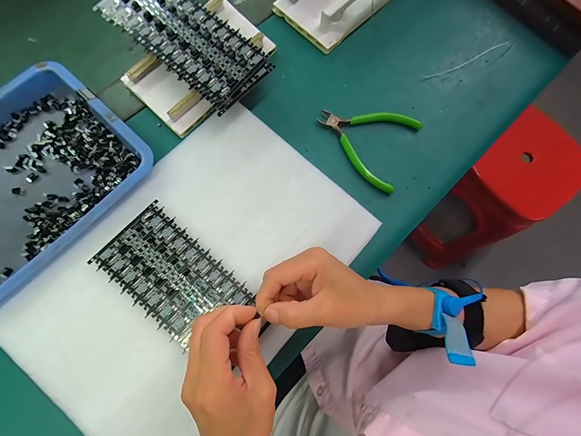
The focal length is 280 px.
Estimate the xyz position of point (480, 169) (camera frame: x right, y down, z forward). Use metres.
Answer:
(0.599, -0.151, 0.885)

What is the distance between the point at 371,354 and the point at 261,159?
0.278 metres

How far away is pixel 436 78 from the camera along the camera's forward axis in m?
0.351

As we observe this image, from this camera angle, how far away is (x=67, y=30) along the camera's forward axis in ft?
1.176

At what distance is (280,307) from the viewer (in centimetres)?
21.0

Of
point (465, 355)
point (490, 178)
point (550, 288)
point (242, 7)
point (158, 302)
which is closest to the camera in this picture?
point (465, 355)

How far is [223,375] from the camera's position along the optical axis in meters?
0.175

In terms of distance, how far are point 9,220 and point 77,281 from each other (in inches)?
4.04

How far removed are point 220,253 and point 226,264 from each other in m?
0.012

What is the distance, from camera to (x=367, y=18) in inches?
13.55

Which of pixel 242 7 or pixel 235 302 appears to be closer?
pixel 235 302

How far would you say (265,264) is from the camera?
281mm

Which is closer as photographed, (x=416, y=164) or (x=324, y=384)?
(x=416, y=164)

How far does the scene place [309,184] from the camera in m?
0.299

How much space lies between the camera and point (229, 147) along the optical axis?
0.304m

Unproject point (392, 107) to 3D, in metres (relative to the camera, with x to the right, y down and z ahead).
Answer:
(0.131, -0.141, 0.360)

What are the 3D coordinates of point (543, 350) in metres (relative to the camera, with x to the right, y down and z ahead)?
(0.212, 0.111, 0.235)

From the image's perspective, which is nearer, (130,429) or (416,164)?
(130,429)

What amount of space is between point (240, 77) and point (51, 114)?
0.706 ft

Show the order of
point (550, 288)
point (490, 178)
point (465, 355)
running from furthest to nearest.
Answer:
point (490, 178)
point (550, 288)
point (465, 355)

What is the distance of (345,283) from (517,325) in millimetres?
189

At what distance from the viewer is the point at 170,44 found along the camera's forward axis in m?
0.284

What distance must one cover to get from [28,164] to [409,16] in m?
0.473
